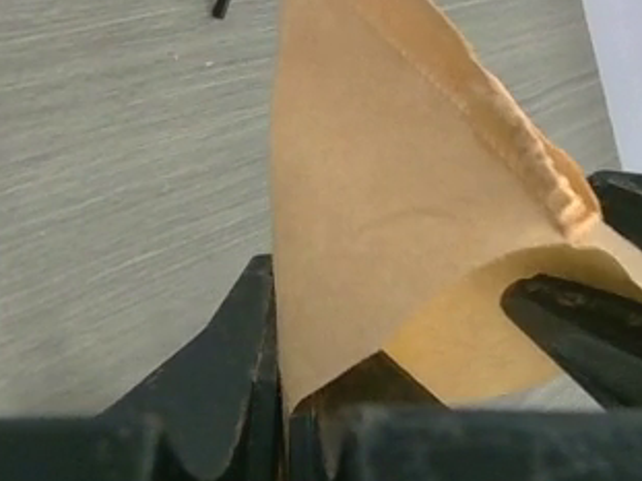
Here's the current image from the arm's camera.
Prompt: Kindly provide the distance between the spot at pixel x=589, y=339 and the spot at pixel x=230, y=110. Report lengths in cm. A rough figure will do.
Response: 37 cm

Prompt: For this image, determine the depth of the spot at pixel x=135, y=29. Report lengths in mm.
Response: 458 mm

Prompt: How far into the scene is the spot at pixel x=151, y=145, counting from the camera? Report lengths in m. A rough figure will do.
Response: 0.46 m

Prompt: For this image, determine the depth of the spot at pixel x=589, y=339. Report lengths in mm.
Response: 148 mm

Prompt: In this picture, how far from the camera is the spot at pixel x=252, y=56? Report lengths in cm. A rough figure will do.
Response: 51 cm

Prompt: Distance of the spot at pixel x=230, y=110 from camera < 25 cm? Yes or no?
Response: No

